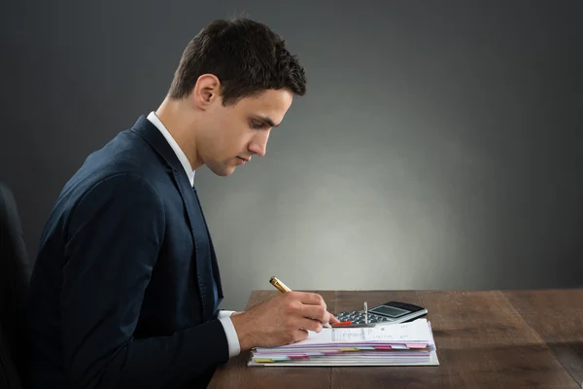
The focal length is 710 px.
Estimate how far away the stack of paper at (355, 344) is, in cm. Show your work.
Opposite edges: (252, 351), (435, 345)
Real size ≈ 33.0 cm
Size in the image = √((435 - 252)² + (351 - 345)²) = 183 px
Distance from the camera = focal length × real size / size in the image = 710 × 33.0 / 183 = 128.0 cm
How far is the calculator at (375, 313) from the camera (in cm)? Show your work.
Opposite edges: (336, 318), (426, 309)
Real size ≈ 19.7 cm
Size in the image = √((426 - 336)² + (318 - 309)²) = 90 px
Distance from the camera = focal length × real size / size in the image = 710 × 19.7 / 90 = 155.4 cm
